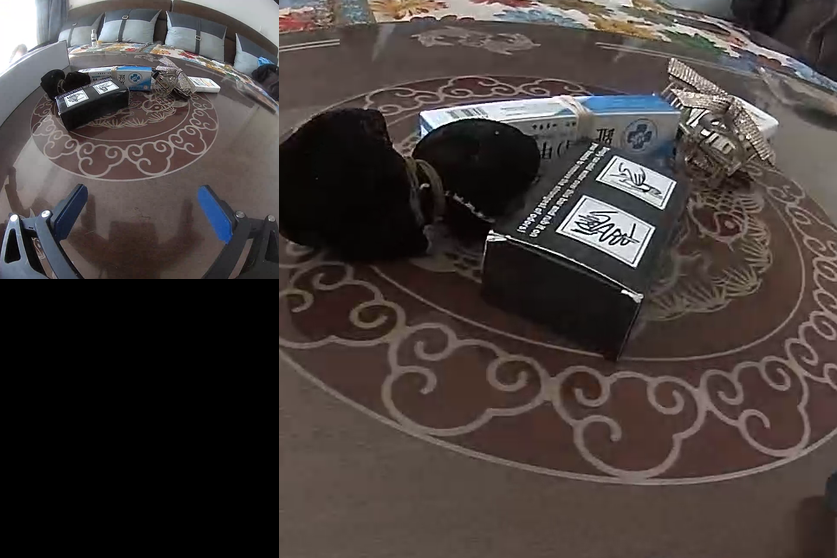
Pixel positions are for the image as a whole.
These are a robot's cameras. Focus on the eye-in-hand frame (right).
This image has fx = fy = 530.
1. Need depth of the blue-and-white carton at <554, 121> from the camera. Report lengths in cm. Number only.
24.8
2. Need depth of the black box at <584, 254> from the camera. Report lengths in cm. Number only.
18.0
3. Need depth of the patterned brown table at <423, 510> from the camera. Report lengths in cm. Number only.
13.5
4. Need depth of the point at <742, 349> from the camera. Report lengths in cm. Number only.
21.5
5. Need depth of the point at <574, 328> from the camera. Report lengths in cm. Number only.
19.1
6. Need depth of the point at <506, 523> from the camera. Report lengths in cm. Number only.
13.8
